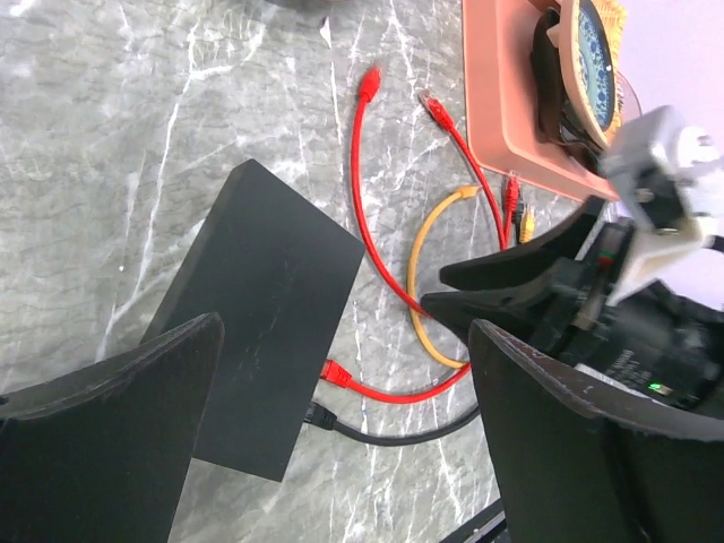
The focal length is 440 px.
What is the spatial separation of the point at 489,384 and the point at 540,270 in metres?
0.173

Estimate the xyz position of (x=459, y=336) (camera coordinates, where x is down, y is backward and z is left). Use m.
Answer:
(0.042, -0.300, -0.067)

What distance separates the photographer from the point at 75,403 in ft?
0.251

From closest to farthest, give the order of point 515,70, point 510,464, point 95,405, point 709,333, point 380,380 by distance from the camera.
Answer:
point 95,405 < point 510,464 < point 709,333 < point 380,380 < point 515,70

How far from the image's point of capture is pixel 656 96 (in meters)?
0.717

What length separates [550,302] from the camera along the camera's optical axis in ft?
0.724

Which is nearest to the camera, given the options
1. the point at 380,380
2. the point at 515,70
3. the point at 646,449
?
the point at 646,449

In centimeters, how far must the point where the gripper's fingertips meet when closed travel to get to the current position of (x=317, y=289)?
12.9

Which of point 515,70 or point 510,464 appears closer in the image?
point 510,464

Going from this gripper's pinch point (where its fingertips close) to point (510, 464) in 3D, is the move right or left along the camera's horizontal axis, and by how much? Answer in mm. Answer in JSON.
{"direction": "right", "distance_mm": 42}

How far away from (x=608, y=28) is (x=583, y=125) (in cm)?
16.3

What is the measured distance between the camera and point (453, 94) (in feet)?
1.433

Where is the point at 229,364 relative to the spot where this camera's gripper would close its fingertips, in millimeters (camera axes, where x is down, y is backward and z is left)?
(30, -85, 64)

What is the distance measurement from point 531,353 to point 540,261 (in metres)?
0.180

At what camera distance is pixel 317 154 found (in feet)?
1.043

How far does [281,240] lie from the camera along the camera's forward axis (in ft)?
0.858

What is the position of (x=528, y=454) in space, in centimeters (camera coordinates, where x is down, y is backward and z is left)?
(3.9, -9.5, -3.7)

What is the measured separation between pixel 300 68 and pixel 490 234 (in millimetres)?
255

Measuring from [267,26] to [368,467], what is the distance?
31.9 cm

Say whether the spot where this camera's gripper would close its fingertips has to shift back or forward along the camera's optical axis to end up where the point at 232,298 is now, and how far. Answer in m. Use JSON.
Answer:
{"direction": "forward", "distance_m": 0.089}

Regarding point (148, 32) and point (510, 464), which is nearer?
point (510, 464)

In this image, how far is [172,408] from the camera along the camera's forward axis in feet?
0.371

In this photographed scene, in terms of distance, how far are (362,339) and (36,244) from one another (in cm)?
20.9

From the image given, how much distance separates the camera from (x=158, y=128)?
245mm

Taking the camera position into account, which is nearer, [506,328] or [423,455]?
[506,328]

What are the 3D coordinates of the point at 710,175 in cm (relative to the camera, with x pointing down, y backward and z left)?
(-4.0, -17.6, -14.1)

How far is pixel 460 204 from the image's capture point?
0.431 meters
